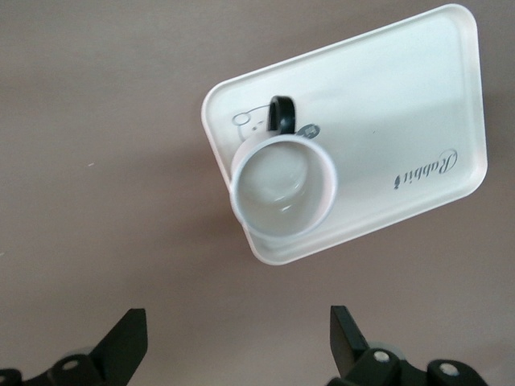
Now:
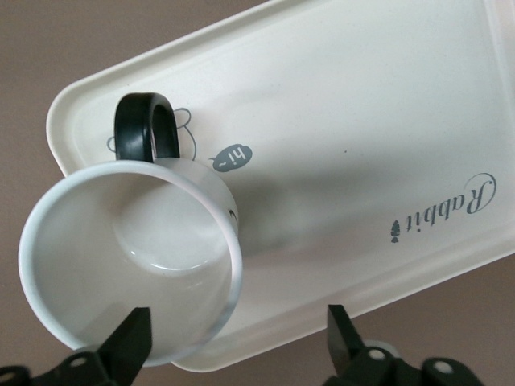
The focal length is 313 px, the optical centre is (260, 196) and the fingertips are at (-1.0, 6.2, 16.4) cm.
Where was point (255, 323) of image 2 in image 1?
[310, 235]
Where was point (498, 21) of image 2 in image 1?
[468, 58]
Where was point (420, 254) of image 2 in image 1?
[410, 196]
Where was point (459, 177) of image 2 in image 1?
[437, 150]
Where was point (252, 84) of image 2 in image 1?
[324, 87]
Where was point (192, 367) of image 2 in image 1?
[270, 261]
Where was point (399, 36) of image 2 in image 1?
[412, 64]
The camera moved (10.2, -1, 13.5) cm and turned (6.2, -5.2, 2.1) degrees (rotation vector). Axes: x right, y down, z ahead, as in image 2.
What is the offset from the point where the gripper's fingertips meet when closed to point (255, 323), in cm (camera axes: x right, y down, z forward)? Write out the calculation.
Same point in image 1: (310, 235)
Lens distortion: small
Without the rotation = (310, 235) rotated by (-6.2, 5.2, -2.1) degrees = (343, 269)
Disparity in x = 343 − 255 = 88 px
Pixels from centre = 343 − 260 = 83 px
Depth = (focal length × move right − pixels from centre × move ahead) / disparity = (313 × 10.2 − 83 × 13.5) / 88 = (3192.6 − 1120.5) / 88 = 2072.1 / 88 = 23.5 cm
Right of the camera = (x − centre x) × depth / focal length = (255 − 260) × 23.5 / 313 = -0.4 cm
Down from the camera = (y − centre y) × depth / focal length = (323 − 196) × 23.5 / 313 = 9.5 cm
From the fingertips = (right, down, depth) − fingertips = (-0.4, 9.5, 23.5) − (-1.0, 6.2, 16.4) = (0.6, 3.3, 7.1) cm
Between the fingers? no
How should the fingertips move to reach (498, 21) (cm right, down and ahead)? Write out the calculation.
Same point in image 1: (468, 58)
Lens distortion: small
Without the rotation = (468, 58) rotated by (-6.2, 5.2, -2.1) degrees = (496, 81)
Disparity in y = 81 − 21 = 60 px
Pixels from centre = 81 − 196 = -115 px
Depth = (focal length × move down − pixels from centre × move ahead) / disparity = (313 × (-1) − (-115) × 13.5) / 60 = (-313 − (-1552.5)) / 60 = 1239.5 / 60 = 20.7 cm
Right of the camera ≈ 15.9 cm
Down from the camera ≈ -11.7 cm
From the fingertips = (right, down, depth) − fingertips = (15.9, -11.7, 20.7) − (-1.0, 6.2, 16.4) = (16.9, -17.9, 4.3) cm
Between the fingers? no
